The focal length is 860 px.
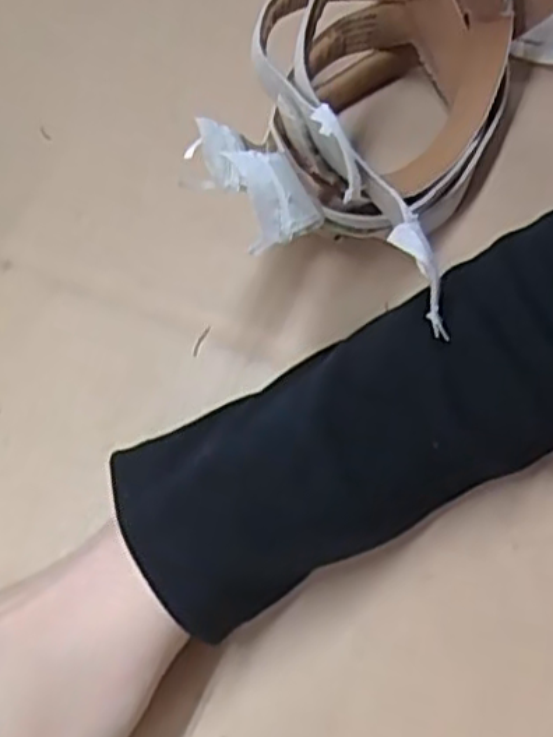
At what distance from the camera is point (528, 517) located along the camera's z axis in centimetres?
31.6

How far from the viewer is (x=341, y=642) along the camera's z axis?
300 mm

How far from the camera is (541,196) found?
36.7 cm

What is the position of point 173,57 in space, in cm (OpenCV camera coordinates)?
(-5.1, -15.4, 41.2)

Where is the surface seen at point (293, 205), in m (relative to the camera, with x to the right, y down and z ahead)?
(0.005, -0.051, 0.264)

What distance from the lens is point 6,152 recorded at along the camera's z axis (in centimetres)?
38.7

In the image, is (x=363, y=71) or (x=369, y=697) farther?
(x=363, y=71)

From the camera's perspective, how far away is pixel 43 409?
1.110 ft

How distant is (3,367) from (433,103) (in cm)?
22.5

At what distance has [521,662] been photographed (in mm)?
298

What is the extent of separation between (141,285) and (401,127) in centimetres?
14.1

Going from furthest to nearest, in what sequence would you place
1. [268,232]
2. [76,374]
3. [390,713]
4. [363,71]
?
1. [363,71]
2. [76,374]
3. [390,713]
4. [268,232]

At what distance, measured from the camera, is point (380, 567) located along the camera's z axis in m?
0.308

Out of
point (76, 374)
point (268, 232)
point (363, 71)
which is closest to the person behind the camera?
point (268, 232)

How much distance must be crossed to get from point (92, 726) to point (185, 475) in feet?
0.239

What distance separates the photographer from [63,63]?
412 millimetres

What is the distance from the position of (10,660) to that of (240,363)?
0.137m

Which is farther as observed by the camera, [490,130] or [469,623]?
[490,130]

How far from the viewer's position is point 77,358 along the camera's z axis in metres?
0.345

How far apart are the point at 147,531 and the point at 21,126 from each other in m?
0.220

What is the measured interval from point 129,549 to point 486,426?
4.63 inches

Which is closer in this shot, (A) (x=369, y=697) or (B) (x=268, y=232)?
(B) (x=268, y=232)

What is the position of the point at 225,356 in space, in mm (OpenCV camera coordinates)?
(-20, -5, 344)
